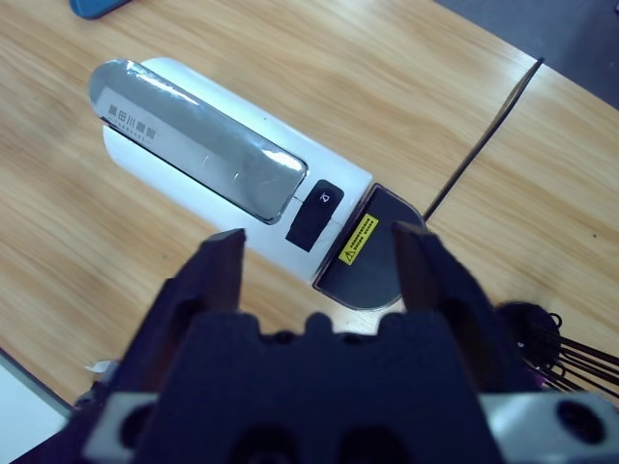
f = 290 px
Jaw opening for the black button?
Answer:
0.8 inches
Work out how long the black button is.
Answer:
1.9 inches
